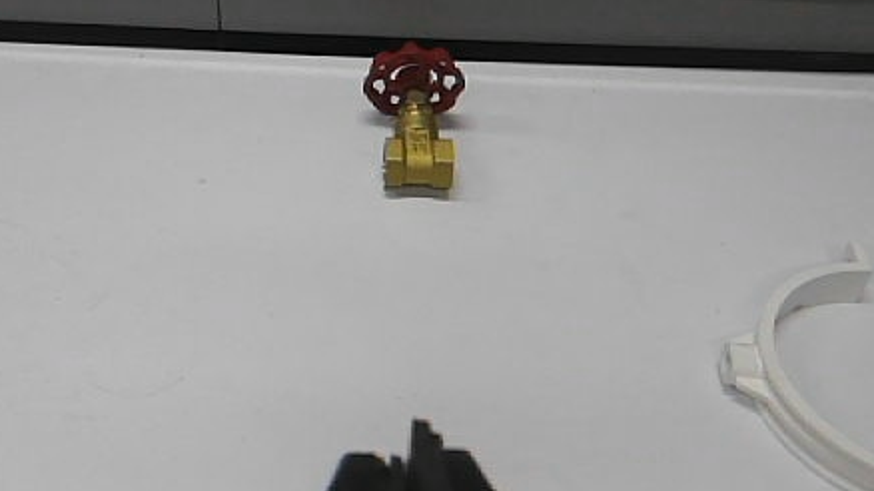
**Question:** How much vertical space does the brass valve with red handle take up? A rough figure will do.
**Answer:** 40 mm

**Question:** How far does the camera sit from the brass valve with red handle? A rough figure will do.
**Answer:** 508 mm

